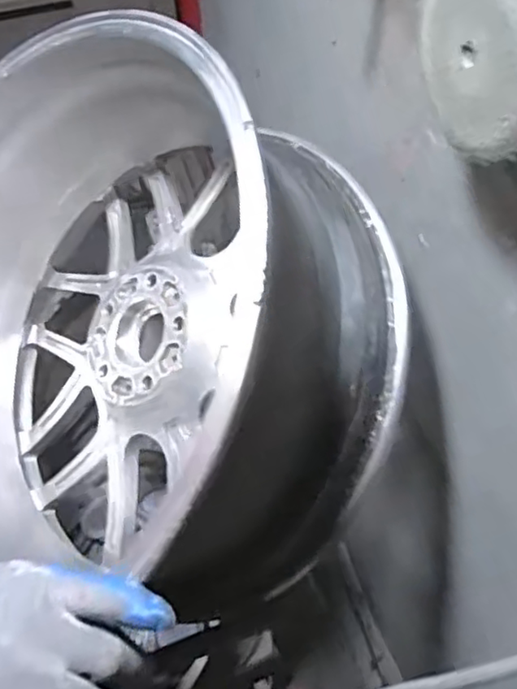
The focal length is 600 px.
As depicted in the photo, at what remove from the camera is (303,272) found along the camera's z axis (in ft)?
1.540

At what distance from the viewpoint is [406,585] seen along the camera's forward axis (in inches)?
35.48

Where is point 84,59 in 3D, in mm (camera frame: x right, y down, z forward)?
(-161, -263, 526)

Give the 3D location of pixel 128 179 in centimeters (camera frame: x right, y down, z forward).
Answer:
(-16.0, -20.7, 73.0)

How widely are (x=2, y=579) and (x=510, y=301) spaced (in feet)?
1.303

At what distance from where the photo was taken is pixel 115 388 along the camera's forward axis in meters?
0.620

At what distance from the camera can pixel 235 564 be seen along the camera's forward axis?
53.8 cm

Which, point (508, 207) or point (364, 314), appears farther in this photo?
point (364, 314)

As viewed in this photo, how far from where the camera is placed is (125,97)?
577 mm

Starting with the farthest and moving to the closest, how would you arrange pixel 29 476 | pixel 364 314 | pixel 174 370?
1. pixel 29 476
2. pixel 174 370
3. pixel 364 314

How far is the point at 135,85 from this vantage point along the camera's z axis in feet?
1.823

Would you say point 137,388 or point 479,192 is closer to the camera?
point 479,192

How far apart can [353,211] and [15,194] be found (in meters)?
0.364

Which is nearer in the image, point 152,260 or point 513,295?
point 513,295

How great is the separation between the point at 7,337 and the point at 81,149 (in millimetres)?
233

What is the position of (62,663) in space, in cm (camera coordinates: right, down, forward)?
(-10.2, 16.3, 35.8)

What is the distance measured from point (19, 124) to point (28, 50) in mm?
78

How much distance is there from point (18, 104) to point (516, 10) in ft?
1.585

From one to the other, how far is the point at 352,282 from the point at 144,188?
0.431 metres

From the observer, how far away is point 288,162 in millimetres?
565

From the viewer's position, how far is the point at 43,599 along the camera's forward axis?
0.364 meters

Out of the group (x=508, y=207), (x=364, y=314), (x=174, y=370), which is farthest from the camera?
(x=174, y=370)

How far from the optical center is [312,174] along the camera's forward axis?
565 millimetres
